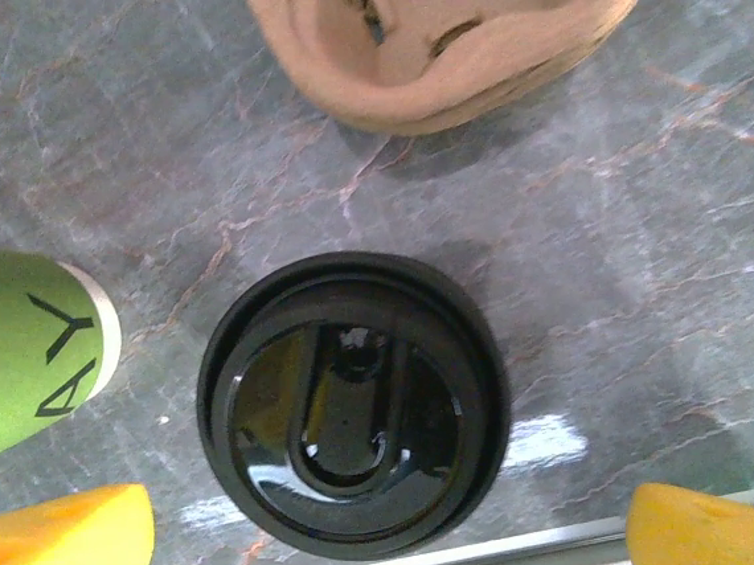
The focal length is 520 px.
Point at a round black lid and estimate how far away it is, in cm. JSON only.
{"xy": [353, 393], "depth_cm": 13.2}
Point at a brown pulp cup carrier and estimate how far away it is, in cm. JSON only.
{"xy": [401, 66], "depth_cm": 17.3}
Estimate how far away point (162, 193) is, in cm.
19.9
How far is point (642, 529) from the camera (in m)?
0.09
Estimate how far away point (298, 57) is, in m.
0.14
